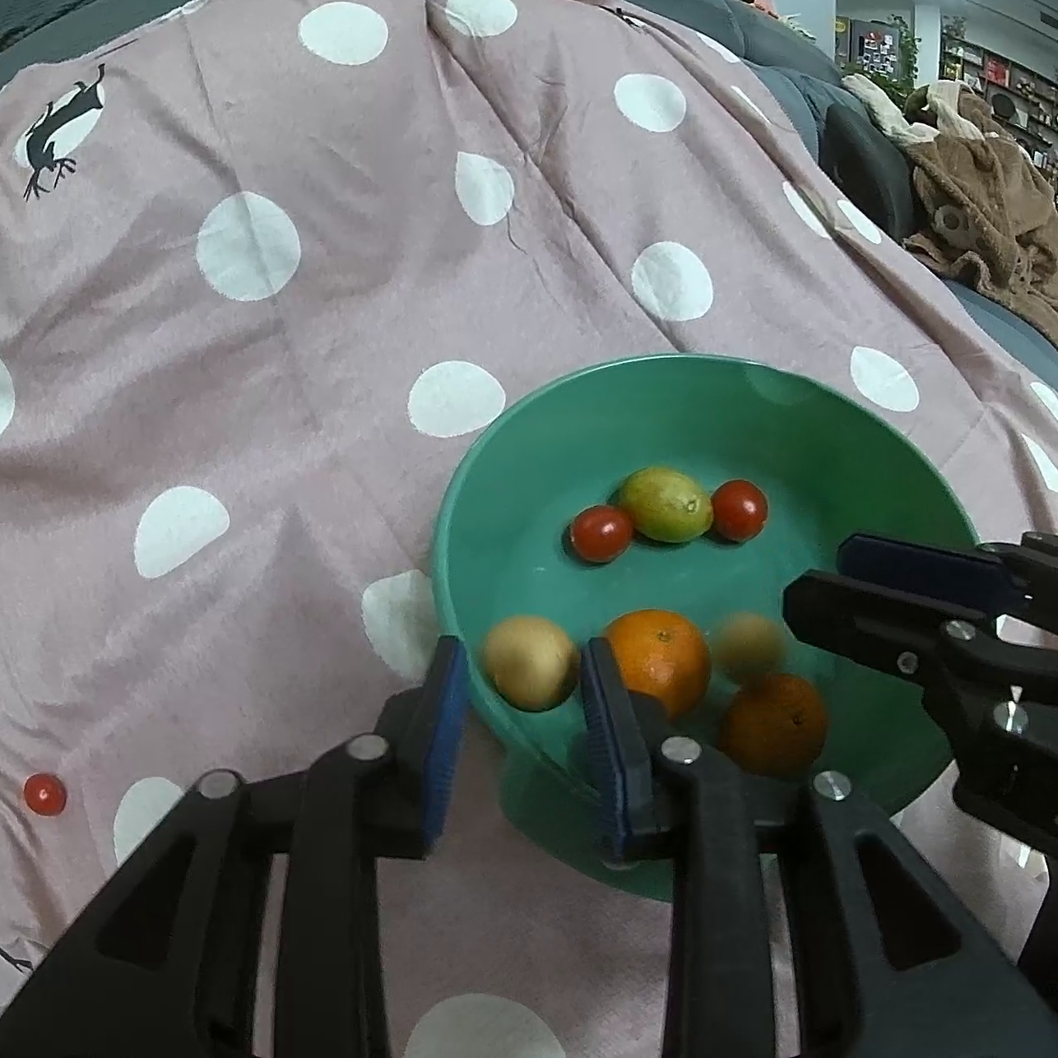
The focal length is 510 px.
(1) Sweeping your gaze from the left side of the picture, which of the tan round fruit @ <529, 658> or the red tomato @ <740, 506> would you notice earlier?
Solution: the tan round fruit
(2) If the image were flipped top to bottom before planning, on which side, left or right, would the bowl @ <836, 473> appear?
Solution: right
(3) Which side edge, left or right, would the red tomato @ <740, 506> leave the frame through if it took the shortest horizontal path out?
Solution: right
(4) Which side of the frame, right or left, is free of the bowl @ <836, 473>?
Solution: left
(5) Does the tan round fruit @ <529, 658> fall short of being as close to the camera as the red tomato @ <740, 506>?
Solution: no
